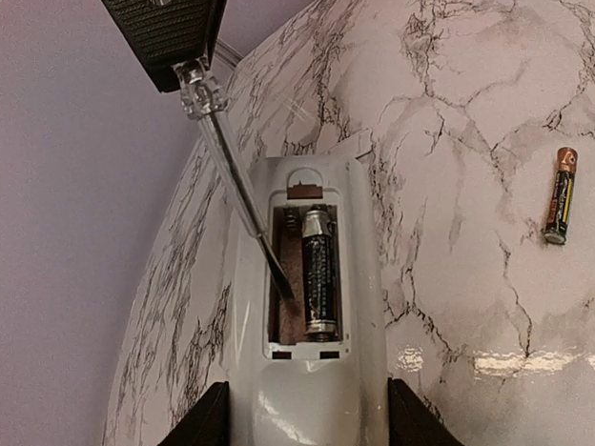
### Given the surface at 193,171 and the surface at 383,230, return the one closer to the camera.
surface at 383,230

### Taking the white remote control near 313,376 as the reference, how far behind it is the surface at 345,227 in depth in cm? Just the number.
2.4

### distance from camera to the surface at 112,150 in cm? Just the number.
53.9

